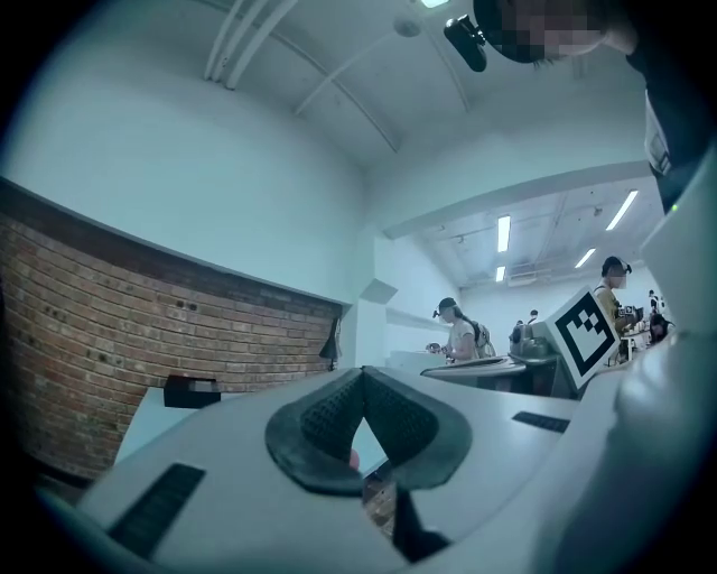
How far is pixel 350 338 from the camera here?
52.50 inches

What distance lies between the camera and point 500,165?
36.67 inches

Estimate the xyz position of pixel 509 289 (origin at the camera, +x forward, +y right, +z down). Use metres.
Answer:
(4.131, 4.486, 0.168)

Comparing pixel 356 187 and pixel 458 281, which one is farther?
pixel 458 281

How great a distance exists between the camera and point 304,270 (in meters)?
1.10

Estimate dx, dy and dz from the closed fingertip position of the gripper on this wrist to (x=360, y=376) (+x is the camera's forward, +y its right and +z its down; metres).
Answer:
(-0.008, -0.008, 0.007)

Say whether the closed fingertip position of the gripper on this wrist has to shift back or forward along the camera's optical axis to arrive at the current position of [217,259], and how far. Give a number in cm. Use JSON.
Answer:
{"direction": "forward", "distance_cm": 58.5}

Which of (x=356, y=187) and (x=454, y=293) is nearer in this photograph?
(x=356, y=187)

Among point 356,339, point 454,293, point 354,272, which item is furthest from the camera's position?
point 454,293

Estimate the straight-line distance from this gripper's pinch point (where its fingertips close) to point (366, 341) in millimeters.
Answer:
1337

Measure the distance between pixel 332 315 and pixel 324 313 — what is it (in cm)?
8.4

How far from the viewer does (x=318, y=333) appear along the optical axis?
1.26m

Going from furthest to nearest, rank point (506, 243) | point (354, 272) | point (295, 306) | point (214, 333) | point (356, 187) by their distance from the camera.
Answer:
point (506, 243)
point (356, 187)
point (354, 272)
point (295, 306)
point (214, 333)

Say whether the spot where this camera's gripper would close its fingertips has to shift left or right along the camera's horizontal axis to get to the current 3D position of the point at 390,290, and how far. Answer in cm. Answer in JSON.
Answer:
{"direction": "right", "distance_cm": 27.4}

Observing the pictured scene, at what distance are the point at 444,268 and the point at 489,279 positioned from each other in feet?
6.51

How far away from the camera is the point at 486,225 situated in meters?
2.62

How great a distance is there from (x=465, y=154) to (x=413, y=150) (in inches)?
23.80

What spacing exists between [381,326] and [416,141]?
81.41 inches

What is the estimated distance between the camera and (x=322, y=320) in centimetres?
130.6

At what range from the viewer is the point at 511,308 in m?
3.95

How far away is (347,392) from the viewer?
90 millimetres

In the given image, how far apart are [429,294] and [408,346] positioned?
110.1cm

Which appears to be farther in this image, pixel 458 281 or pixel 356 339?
pixel 458 281

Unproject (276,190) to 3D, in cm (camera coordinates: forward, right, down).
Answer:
(99.2, -57.0, -64.0)

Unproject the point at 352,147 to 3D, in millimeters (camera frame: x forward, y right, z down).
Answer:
(1632, -91, -1574)

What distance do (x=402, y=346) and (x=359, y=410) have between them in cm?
238.4

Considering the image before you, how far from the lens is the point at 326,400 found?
0.239ft
